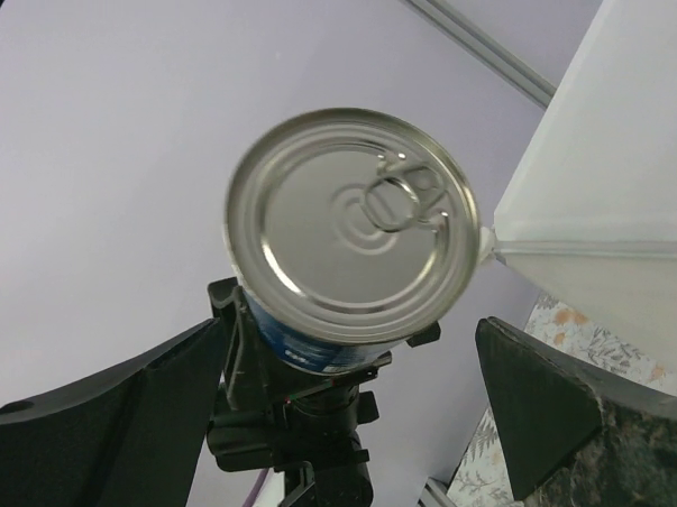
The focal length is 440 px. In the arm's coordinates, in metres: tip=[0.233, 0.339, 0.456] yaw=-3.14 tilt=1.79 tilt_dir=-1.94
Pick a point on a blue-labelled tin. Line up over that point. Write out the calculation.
Blue-labelled tin: at (354, 227)
Where the gripper would land: (638, 478)
Offset right in the image: about 0.029 m (as if seen from straight overhead; perspective puts the point's pixel left of the landing spot)
Offset up in the image: about 0.007 m
Image right, in the arm's axes = (cos(yaw), sin(yaw)) = (cos(-3.14), sin(-3.14)) = (-1.000, -0.002)
Image up, in the arm's axes = (-sin(yaw), cos(yaw)) = (0.002, -1.000)
Move = offset right * image right + offset up * image up = 0.029 * (-1.000, -0.002) + 0.007 * (0.002, -1.000) = (-0.029, -0.007) m
Target = tip + move = (0.233, 0.339) + (-0.029, -0.007) = (0.204, 0.332) m
Length of the move = sqrt((-0.029)^2 + (-0.007)^2) = 0.030 m
Lined up before moving (within 0.02 m)? 0.030 >= 0.02, so no
